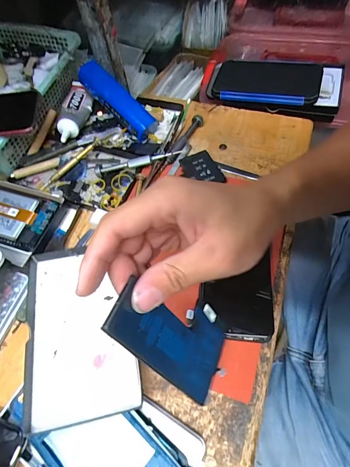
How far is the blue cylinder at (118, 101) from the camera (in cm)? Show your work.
Opposite edges: (81, 65), (152, 133)
True size ≈ 14.3 cm
Size in the image = sqrt((152 - 81)^2 + (133 - 65)^2) = 98 px
Focal length ≈ 300 px
Distance = focal length * true size / size in the image = 300 * 14.3 / 98 = 43.8 cm
